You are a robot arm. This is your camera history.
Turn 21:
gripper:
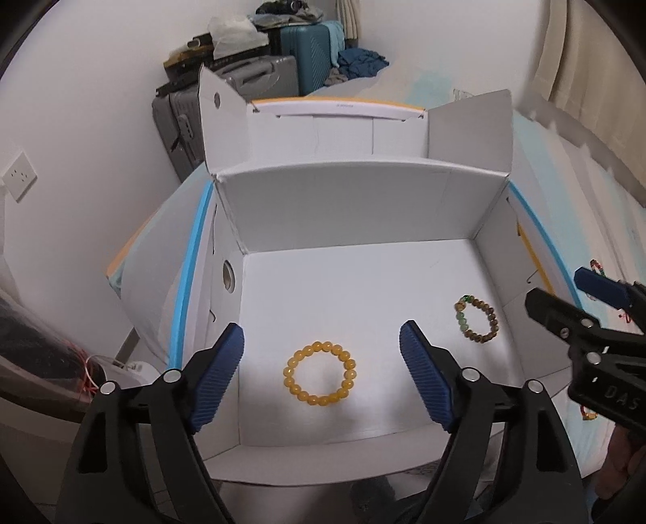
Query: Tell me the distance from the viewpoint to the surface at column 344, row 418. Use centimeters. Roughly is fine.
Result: Roughly 20 centimetres.
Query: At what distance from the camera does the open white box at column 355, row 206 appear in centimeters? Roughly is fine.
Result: Roughly 25 centimetres.
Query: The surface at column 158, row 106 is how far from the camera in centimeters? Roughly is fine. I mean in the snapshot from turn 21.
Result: Roughly 47 centimetres.
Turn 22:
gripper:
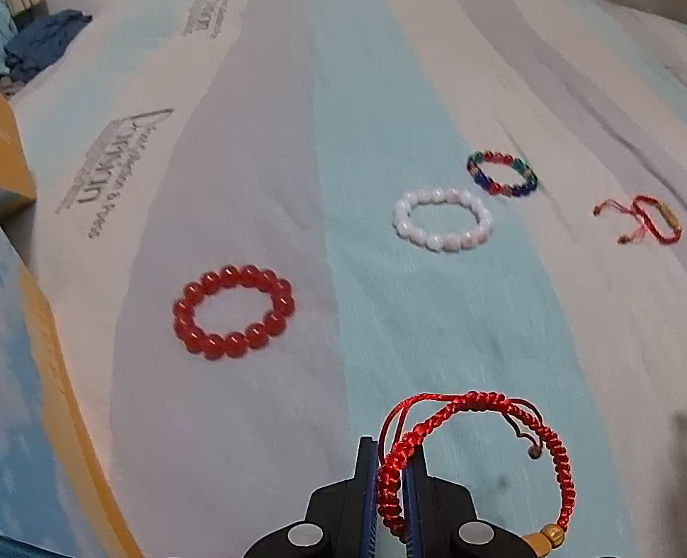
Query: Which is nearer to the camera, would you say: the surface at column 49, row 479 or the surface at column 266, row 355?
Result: The surface at column 49, row 479.
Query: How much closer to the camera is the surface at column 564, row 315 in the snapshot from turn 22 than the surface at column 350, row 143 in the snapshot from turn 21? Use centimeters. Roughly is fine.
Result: 15 centimetres.
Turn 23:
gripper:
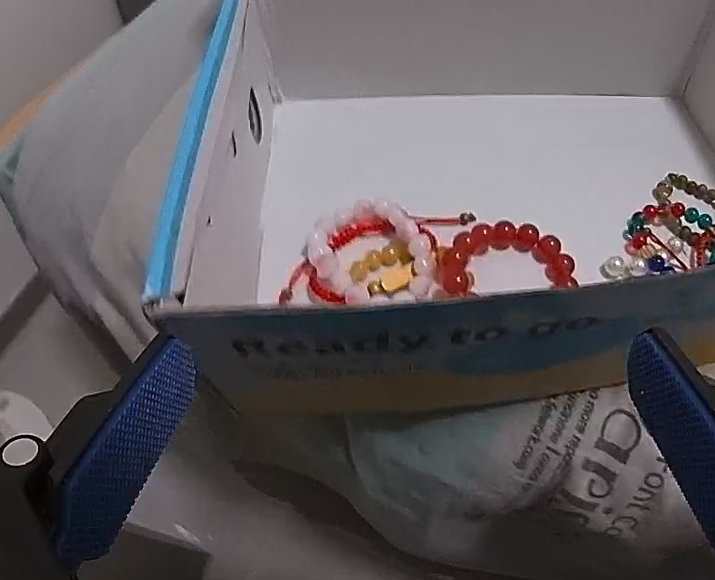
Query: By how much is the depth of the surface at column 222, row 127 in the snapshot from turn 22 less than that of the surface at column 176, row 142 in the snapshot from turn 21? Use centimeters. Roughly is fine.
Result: 11 centimetres.
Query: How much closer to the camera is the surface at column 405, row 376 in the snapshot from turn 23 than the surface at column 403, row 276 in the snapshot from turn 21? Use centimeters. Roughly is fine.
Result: 8 centimetres.
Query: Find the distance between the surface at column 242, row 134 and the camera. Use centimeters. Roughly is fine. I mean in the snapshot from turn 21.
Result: Roughly 33 centimetres.
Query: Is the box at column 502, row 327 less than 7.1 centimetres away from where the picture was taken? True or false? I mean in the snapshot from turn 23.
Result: False.
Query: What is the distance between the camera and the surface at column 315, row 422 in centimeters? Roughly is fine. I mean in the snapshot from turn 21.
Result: Roughly 20 centimetres.
